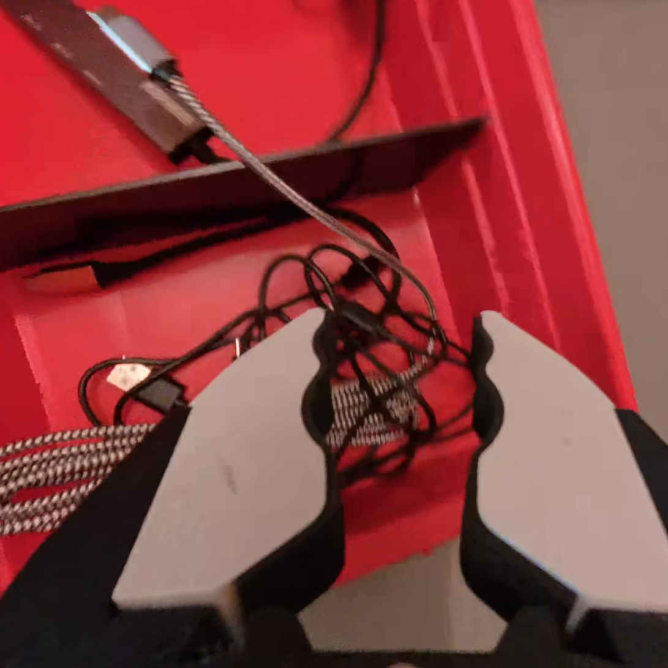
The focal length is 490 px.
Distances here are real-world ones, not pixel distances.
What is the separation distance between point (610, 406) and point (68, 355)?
212 mm

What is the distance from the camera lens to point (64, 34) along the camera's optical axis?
21.5 centimetres

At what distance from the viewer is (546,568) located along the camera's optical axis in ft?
0.20

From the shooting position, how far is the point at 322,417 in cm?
10.2

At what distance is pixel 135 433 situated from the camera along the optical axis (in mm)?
185

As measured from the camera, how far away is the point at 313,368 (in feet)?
0.34

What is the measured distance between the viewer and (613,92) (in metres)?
0.26

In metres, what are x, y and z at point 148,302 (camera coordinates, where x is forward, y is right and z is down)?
(0.229, -0.077, -0.012)

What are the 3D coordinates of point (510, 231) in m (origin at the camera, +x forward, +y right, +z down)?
(0.179, 0.068, -0.038)

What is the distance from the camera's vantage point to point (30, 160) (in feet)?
0.75

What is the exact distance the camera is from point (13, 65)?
23.1cm

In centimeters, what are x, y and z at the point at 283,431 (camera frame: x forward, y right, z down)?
(8.8, -0.8, 1.8)

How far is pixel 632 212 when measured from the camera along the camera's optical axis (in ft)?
0.85
